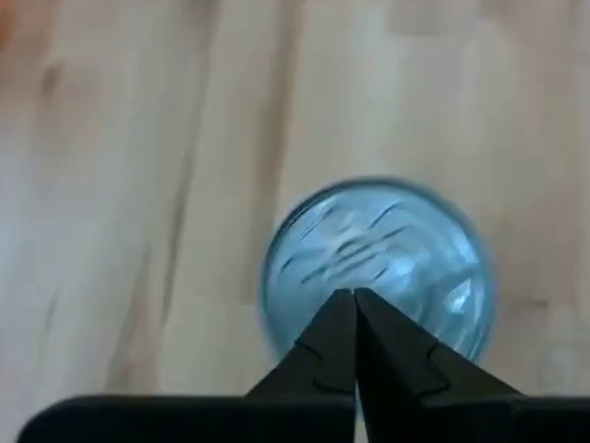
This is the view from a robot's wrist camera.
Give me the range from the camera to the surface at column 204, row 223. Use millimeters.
About 202 mm.
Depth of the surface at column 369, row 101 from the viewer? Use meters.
0.204 m, roughly.
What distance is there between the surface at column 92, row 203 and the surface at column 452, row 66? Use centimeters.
I'd say 18.5 cm.
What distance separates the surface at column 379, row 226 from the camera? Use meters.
Roughly 0.131 m.
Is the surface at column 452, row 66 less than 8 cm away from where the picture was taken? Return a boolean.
false
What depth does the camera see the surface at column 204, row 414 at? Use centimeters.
I'd estimate 3.5 cm.
